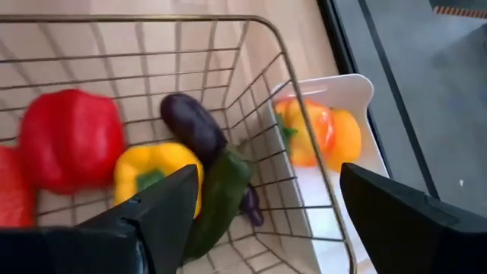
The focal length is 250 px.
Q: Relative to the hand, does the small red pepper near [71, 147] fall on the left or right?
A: Left.
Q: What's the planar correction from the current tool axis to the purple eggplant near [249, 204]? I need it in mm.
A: 4 millimeters left, then 98 millimeters down.
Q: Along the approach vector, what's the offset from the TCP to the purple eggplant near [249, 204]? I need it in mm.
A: About 119 millimeters.
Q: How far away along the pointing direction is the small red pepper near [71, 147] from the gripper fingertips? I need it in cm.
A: About 7 centimeters.
